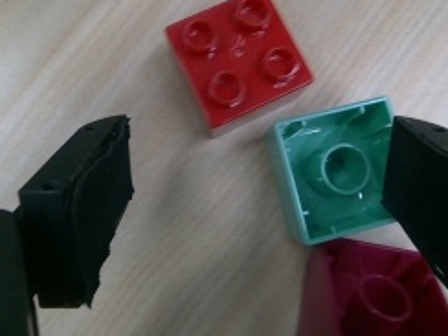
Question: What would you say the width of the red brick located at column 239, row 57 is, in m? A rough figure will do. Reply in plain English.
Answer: For the red brick located at column 239, row 57, the width is 0.03 m.

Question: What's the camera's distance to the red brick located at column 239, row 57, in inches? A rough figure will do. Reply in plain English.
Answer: The distance between the lens and the red brick located at column 239, row 57 is 4 in.

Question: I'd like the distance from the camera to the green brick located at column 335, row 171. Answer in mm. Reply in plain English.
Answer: From where the picture was taken, the green brick located at column 335, row 171 is about 101 mm away.

